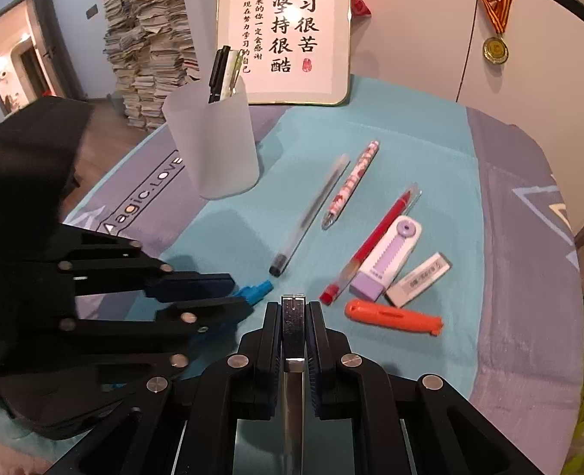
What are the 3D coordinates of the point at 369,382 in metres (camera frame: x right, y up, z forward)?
(0.023, -0.042, 0.066)

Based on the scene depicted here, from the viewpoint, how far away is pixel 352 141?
280mm

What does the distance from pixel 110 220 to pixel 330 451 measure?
0.919ft

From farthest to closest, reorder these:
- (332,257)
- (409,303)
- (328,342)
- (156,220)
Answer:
(156,220) > (332,257) > (409,303) > (328,342)

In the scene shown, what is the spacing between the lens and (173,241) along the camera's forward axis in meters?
0.211

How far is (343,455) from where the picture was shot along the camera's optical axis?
11.3 cm

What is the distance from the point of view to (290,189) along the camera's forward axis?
23.9cm

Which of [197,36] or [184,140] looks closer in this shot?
[184,140]

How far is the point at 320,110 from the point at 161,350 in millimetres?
331

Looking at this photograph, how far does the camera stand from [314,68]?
305mm

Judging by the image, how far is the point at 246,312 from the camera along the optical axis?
164mm

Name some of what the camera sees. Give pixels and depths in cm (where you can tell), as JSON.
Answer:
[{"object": "framed calligraphy plaque", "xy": [286, 33], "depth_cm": 28.5}, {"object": "medal", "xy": [495, 49]}, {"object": "frosted cup", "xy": [217, 145], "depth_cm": 19.3}]

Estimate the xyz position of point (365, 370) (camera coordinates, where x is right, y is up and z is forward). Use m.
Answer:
(0.022, -0.041, 0.072)

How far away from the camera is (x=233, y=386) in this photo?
7.0 centimetres

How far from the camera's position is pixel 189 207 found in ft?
0.770

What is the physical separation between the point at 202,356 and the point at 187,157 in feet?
0.511

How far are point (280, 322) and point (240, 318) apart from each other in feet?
0.207

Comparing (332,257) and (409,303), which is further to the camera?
(332,257)
